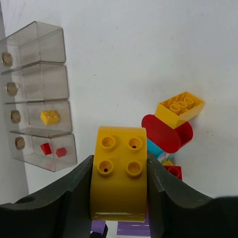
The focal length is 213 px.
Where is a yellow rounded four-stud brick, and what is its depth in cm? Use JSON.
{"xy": [119, 173], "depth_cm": 12.0}
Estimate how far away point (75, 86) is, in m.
0.459
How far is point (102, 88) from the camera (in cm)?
40.5
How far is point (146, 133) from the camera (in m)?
0.140
